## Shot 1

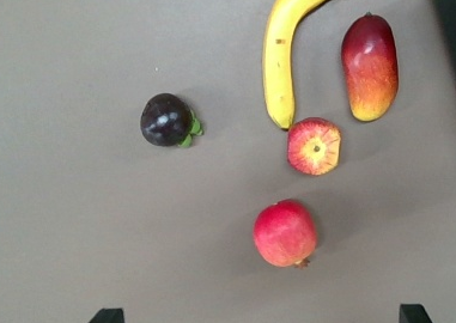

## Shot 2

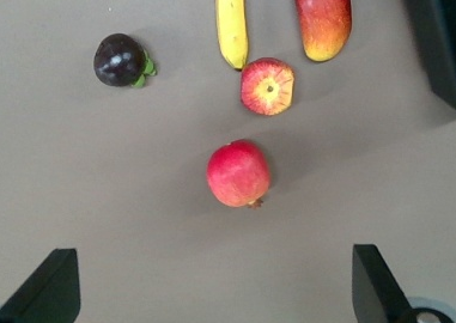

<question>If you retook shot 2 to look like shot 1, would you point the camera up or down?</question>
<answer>up</answer>
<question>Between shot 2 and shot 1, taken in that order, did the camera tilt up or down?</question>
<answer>up</answer>
